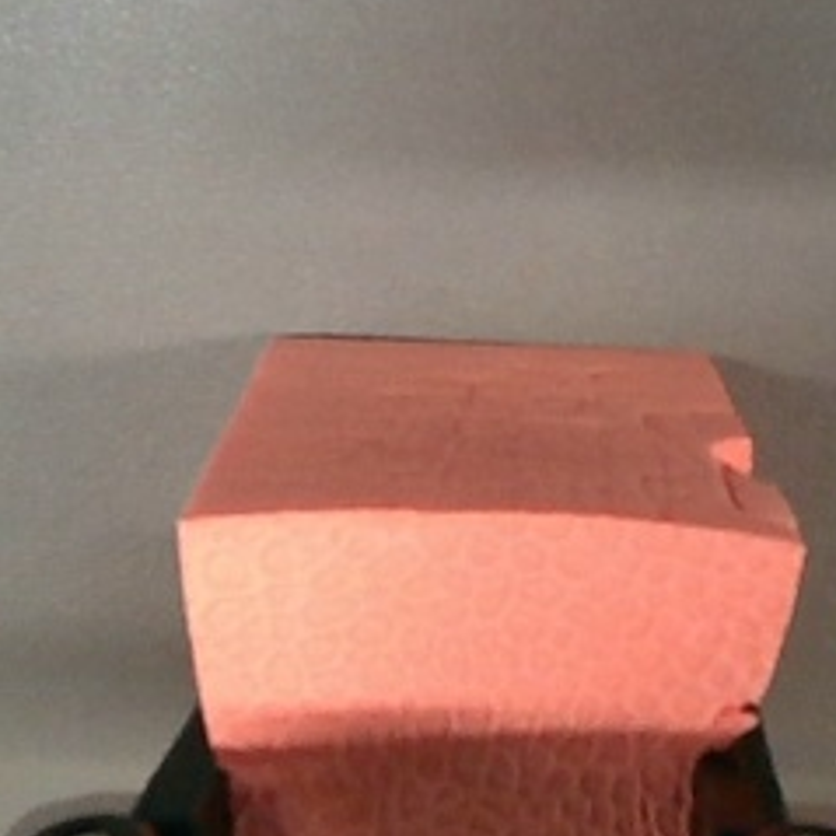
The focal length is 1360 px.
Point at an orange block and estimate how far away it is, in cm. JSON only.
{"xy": [491, 575], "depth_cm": 12.9}
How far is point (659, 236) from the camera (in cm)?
18.4
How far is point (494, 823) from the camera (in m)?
0.13
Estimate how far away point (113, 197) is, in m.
0.18
